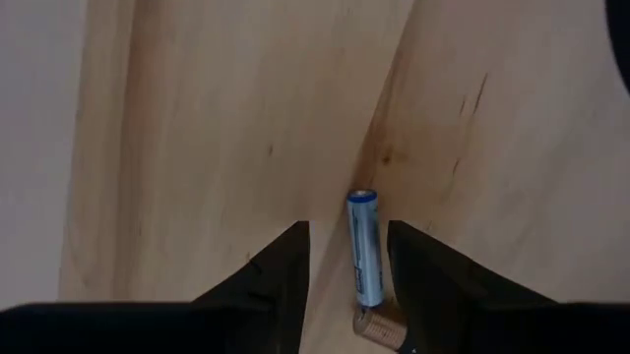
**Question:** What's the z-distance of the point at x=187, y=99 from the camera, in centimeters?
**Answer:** Close to 10.1 cm.

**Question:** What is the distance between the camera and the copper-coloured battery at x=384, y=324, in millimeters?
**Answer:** Close to 117 mm.

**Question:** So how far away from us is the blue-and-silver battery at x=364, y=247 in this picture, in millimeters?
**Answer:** I'd say 109 mm.

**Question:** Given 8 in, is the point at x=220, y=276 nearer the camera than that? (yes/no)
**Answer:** yes

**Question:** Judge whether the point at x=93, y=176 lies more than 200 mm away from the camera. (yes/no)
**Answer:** no

